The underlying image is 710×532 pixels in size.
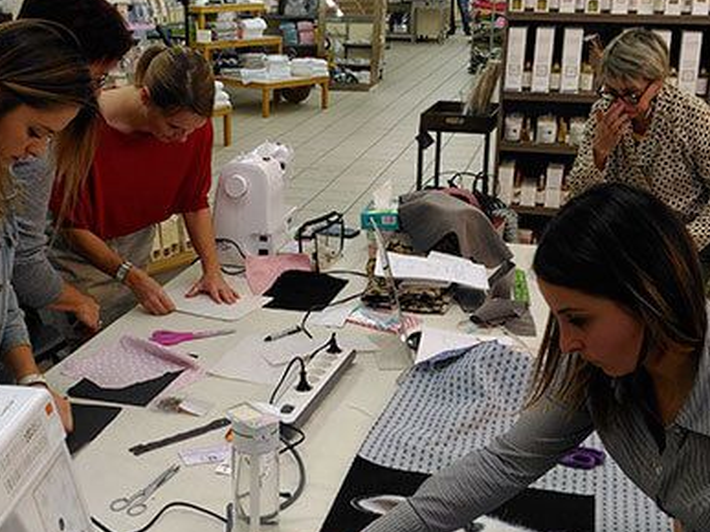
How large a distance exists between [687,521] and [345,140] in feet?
24.5

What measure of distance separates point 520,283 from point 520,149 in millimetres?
2637

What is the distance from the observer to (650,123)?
3694 millimetres

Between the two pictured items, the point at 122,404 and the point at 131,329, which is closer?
the point at 122,404

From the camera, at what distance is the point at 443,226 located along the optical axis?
2887 mm

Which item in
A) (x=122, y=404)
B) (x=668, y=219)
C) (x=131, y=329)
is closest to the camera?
(x=668, y=219)

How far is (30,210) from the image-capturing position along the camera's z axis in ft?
7.47

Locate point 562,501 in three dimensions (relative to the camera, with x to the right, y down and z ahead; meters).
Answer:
(0.37, 0.43, 1.78)

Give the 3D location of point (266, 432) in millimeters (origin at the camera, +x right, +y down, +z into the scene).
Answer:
(-141, 265, 1544)

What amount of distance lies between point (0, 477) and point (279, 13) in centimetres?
1094

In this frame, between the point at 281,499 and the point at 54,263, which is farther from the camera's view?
the point at 54,263

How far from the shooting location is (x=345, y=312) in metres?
2.64

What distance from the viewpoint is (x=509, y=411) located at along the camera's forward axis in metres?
2.10

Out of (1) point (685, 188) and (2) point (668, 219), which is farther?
(1) point (685, 188)

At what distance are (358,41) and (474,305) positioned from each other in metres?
9.32

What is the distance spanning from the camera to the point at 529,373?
2.23 m

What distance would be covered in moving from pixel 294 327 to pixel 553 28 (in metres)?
3.18

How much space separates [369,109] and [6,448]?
9.23m

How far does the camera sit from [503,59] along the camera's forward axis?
17.2 feet

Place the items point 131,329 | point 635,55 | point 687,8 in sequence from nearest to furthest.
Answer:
1. point 131,329
2. point 635,55
3. point 687,8

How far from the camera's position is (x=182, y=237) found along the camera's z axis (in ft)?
11.4

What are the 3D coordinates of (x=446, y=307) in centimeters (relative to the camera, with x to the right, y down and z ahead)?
(25, 11, 268)

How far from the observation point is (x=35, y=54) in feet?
5.28
